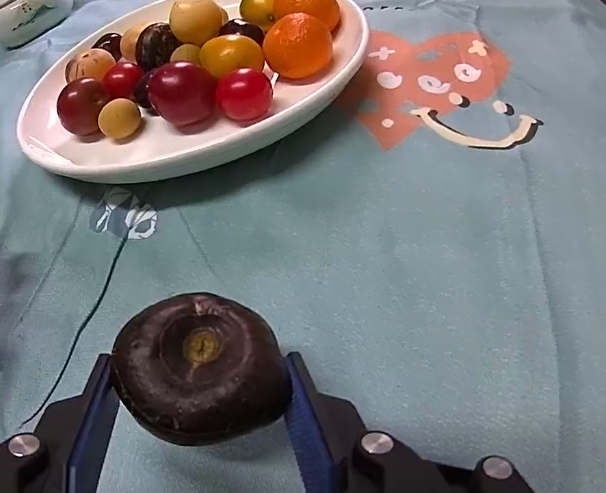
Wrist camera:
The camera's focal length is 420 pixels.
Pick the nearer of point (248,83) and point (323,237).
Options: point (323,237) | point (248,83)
point (323,237)

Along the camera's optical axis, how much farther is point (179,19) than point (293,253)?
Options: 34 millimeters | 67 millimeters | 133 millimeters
67 millimeters

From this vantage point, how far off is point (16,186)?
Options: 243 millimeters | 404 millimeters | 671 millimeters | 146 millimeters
243 millimeters

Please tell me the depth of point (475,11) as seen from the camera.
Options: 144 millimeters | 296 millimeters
296 millimeters

